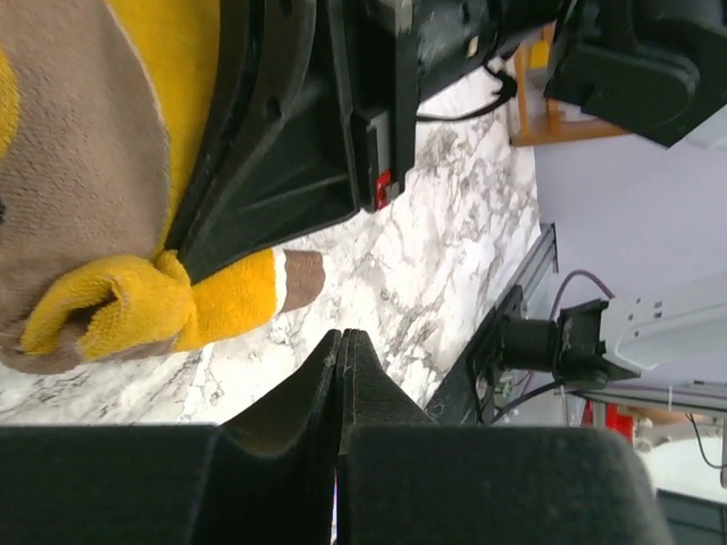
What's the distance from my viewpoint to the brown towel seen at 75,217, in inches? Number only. 6.1
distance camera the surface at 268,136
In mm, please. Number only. 171
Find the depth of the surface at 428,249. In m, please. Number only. 0.432
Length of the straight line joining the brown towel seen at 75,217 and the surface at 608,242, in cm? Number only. 78.6
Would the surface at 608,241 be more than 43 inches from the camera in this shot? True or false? false
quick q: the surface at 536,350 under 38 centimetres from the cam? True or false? false
